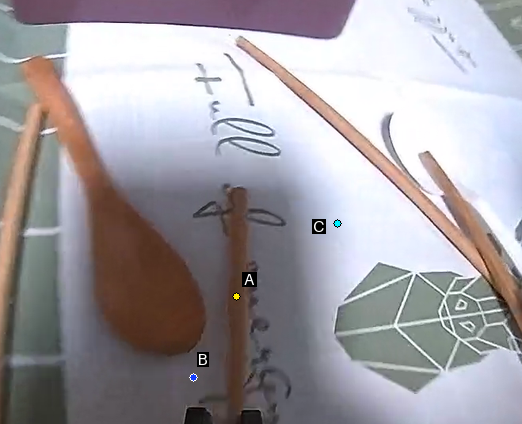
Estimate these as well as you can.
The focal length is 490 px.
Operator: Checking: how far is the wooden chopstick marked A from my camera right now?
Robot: Approx. 16.0 cm
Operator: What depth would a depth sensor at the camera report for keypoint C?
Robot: Approx. 18.7 cm
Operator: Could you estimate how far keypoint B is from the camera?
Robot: Approx. 14.2 cm
